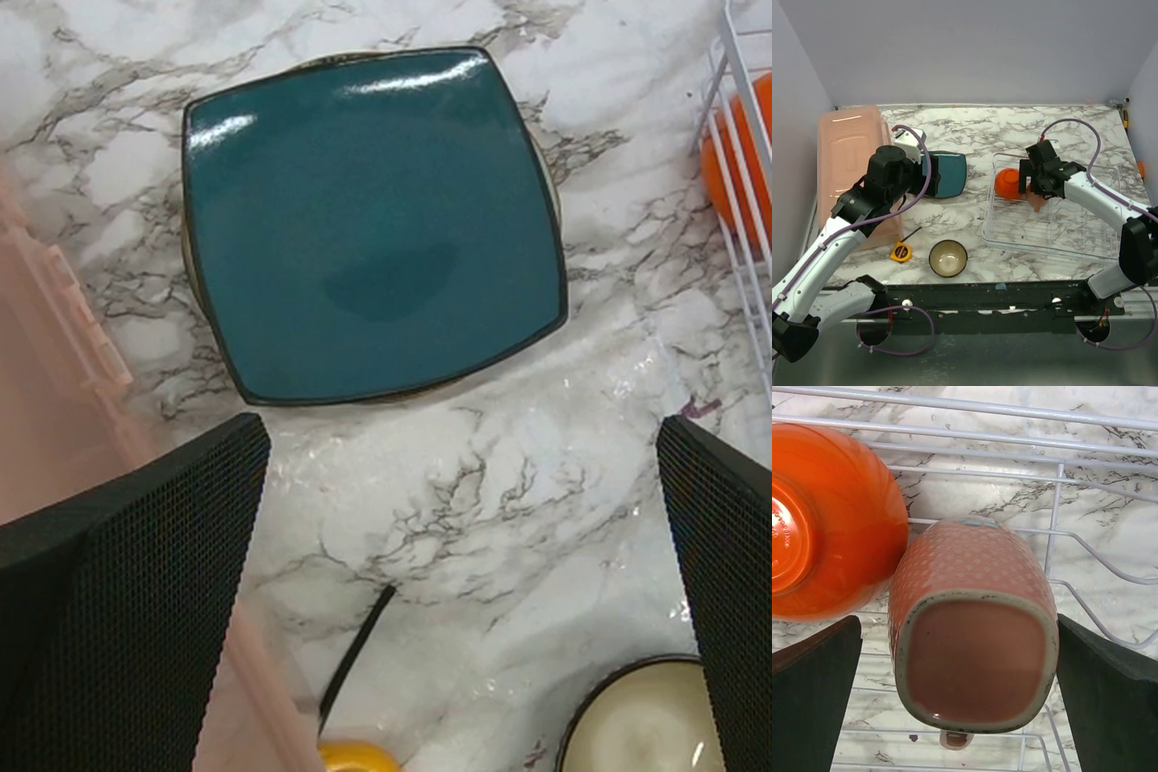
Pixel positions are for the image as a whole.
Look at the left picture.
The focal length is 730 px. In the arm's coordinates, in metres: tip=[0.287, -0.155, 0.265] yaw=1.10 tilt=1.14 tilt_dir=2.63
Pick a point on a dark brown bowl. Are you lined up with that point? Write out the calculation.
Dark brown bowl: at (644, 741)
Where the gripper would land, going straight down: (442, 495)
Gap right in the image ≈ 0.106 m
Gap up in the image ≈ -0.124 m
Image right, in the arm's axes = (cos(yaw), sin(yaw)) = (cos(1.10), sin(1.10)) = (0.454, 0.891)
Image up, in the arm's axes = (-sin(yaw), cos(yaw)) = (-0.891, 0.454)
Move = gap right × image right + gap up × image up = 0.106 × (0.454, 0.891) + (-0.124) × (-0.891, 0.454) = (0.159, 0.038) m
Target = tip + move = (0.287, -0.155) + (0.159, 0.038) = (0.446, -0.117) m
Length of the move = √(0.159² + 0.038²) = 0.163 m
Lined up (within 0.02 m)? 0.163 ≥ 0.02, so no
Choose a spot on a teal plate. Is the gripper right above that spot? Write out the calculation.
Teal plate: at (372, 224)
Where the gripper would land, going straight down: (442, 495)
Gap right in the image ≈ -0.039 m
Gap up in the image ≈ 0.137 m
Image right, in the arm's axes = (cos(yaw), sin(yaw)) = (cos(1.10), sin(1.10)) = (0.454, 0.891)
Image up, in the arm's axes = (-sin(yaw), cos(yaw)) = (-0.891, 0.454)
Move = gap right × image right + gap up × image up = -0.039 × (0.454, 0.891) + 0.137 × (-0.891, 0.454) = (-0.140, 0.027) m
Target = tip + move = (0.287, -0.155) + (-0.140, 0.027) = (0.147, -0.128) m
Length of the move = √((-0.140)² + 0.027²) = 0.143 m
Lined up (within 0.02 m)? 0.143 ≥ 0.02, so no
